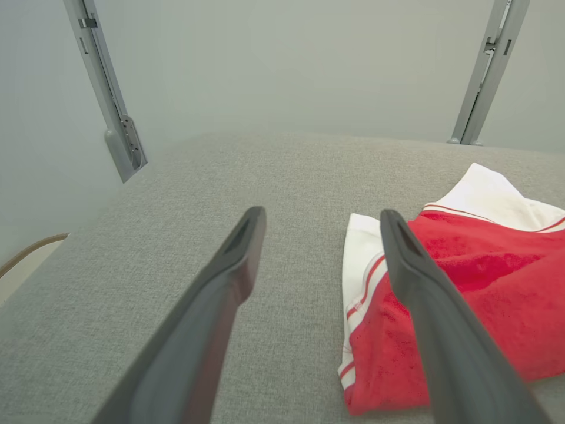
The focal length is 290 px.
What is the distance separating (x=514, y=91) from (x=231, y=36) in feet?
2.40

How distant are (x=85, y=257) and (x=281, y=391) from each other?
0.22 m

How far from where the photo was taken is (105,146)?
30.73 inches

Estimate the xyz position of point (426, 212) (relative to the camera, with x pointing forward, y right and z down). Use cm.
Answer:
(27.2, 14.3, 0.1)

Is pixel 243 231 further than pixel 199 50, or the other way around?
pixel 199 50

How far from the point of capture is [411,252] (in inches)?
3.22

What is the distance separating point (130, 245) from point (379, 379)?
245 mm

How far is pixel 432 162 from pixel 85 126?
2.484ft

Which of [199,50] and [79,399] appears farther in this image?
[199,50]

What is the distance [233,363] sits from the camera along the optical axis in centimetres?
19.6

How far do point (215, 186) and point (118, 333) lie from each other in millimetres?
182

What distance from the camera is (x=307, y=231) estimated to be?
0.914 ft

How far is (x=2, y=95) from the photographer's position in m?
0.51

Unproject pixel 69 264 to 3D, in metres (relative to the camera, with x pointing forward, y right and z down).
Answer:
(0.280, -0.194, 0.048)

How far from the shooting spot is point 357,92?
74.0 centimetres

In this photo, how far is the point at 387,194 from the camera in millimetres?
318

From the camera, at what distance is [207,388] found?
0.07 m

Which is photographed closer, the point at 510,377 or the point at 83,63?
the point at 510,377

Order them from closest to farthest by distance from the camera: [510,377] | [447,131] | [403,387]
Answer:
1. [510,377]
2. [403,387]
3. [447,131]

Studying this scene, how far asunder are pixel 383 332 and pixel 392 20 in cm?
72.4

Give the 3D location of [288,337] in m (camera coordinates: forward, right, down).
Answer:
(0.204, 0.004, 0.088)

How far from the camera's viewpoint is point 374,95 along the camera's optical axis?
736 millimetres

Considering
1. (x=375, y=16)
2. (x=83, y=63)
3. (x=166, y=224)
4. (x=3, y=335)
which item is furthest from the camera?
(x=83, y=63)
